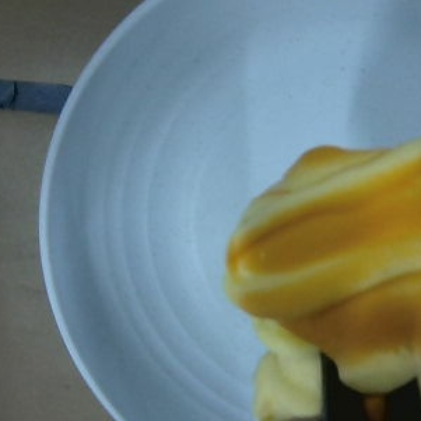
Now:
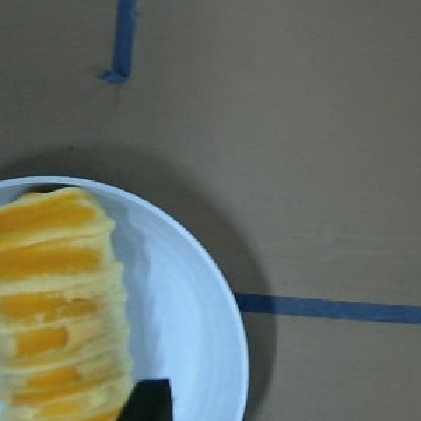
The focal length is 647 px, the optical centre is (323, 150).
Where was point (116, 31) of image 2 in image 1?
out of view
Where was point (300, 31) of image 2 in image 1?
out of view
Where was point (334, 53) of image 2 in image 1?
out of view
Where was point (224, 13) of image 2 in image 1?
out of view
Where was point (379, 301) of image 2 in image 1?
out of view
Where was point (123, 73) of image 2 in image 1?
out of view
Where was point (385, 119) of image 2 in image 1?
out of view
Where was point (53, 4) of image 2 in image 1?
out of view
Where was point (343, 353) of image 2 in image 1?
out of view
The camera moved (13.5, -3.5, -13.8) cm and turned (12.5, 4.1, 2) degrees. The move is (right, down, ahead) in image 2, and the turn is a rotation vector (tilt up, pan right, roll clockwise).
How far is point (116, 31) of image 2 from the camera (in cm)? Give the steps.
Match in image 1: out of view, so can't triangulate
Estimated depth: about 34.8 cm
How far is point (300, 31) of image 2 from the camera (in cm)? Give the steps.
Match in image 1: out of view, so can't triangulate
Estimated depth: about 35.2 cm
